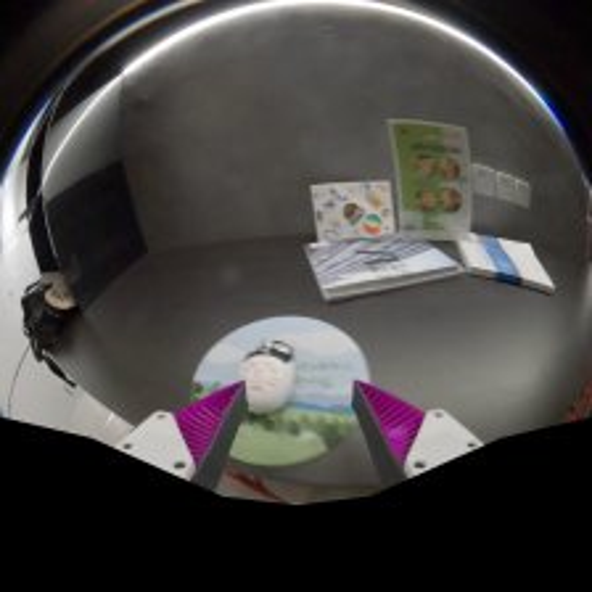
* **the mouse grasp width (metres):** 0.06
* **distance camera to the mouse (metres):** 0.22
